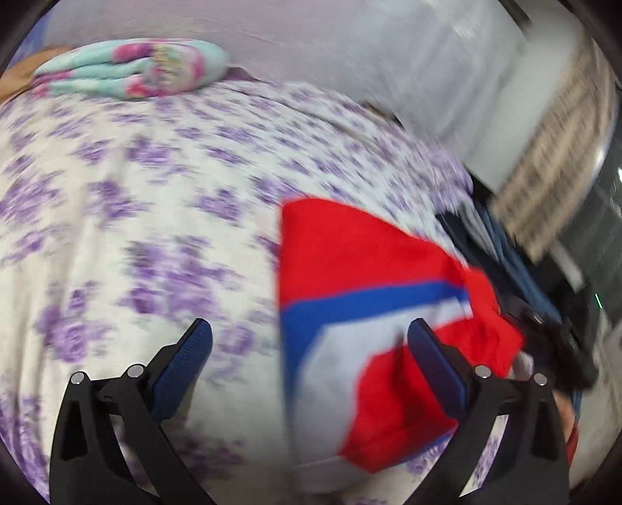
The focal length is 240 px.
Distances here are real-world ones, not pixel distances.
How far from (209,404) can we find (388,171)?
1.991 feet

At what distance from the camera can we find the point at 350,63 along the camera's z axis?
1.847 ft

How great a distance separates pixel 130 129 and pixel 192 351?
0.268 m

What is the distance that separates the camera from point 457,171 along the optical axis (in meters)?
0.719

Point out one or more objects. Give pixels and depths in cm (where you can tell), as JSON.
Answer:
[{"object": "red pants", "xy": [350, 311]}, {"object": "folded pastel floral blanket", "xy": [132, 70]}, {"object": "floral bedspread", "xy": [117, 233], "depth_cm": 11.4}]

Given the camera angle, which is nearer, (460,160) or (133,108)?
(133,108)

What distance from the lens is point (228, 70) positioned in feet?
1.864

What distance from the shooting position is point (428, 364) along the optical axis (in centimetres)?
8.2

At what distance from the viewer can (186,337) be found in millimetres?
82

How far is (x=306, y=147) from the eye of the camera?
0.413 metres

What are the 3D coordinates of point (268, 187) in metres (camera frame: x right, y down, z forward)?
(-0.041, -0.072, 0.238)

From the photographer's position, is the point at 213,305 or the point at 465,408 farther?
the point at 213,305

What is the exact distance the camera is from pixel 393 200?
1.358 feet

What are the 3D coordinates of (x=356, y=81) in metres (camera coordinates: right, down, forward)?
(0.157, -0.566, 0.605)

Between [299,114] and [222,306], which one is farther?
[299,114]

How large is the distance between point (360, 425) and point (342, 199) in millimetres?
259

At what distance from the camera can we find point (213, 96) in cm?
43.1

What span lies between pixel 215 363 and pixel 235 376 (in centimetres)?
1.2
